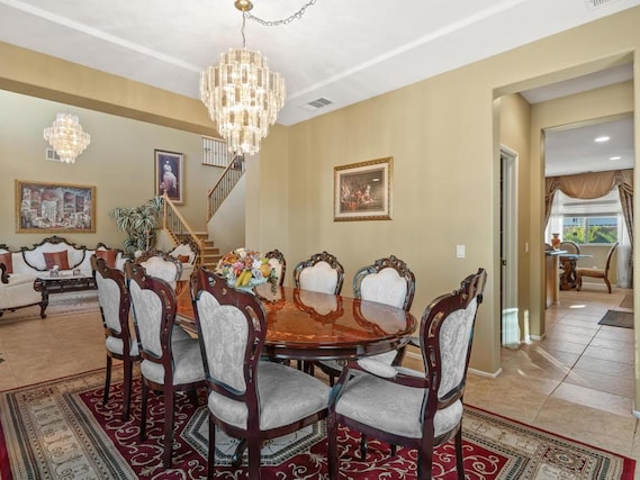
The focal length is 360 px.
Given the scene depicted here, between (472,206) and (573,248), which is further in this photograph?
(573,248)

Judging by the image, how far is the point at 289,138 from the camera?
5029 millimetres

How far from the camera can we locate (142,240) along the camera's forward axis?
8.17 metres

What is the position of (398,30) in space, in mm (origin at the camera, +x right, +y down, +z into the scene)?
(612, -1637, 2884)

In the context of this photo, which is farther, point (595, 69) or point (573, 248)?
point (573, 248)

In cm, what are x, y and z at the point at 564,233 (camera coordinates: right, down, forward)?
(635, -18, 980)

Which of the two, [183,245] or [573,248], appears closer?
[183,245]

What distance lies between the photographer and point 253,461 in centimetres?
152

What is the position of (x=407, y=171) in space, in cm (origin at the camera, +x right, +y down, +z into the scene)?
(89, -70, 376)

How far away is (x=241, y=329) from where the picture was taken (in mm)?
1513

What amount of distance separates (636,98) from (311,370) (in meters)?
2.98

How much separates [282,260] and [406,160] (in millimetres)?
1620

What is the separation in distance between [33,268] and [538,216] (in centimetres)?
866

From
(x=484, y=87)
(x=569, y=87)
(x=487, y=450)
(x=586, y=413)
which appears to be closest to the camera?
(x=487, y=450)

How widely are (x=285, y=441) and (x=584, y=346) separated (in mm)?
3800

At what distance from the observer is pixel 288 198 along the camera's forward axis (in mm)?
5021

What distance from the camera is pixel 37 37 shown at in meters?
2.80

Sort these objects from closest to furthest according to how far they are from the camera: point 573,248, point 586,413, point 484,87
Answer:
point 586,413, point 484,87, point 573,248

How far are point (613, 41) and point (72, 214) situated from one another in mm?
9113

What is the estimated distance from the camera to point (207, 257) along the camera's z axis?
7600 millimetres

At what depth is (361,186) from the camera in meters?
4.15

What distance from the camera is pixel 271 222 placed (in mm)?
4875

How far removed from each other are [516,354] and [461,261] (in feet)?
4.46
